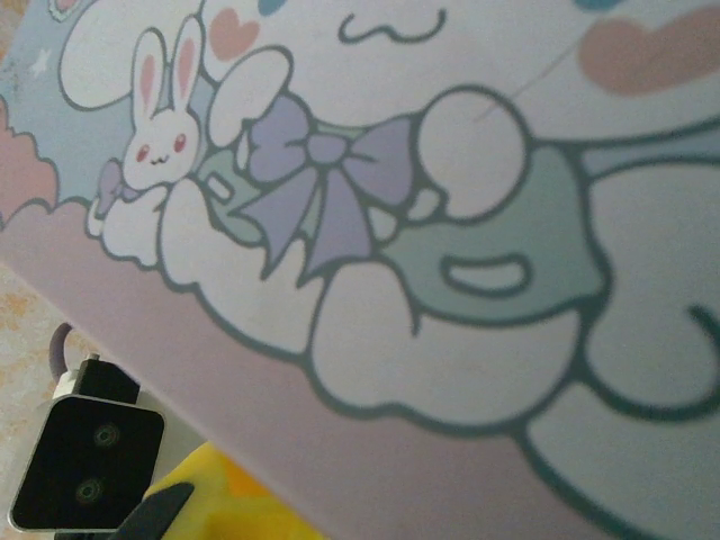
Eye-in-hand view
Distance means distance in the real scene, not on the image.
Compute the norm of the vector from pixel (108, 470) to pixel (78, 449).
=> 0.5in
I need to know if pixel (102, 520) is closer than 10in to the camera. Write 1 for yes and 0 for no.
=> 1
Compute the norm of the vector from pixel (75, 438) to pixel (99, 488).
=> 0.8in
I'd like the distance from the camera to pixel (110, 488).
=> 6.1in
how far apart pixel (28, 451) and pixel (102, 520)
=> 1.3in
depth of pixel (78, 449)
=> 5.9in
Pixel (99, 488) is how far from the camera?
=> 6.0in
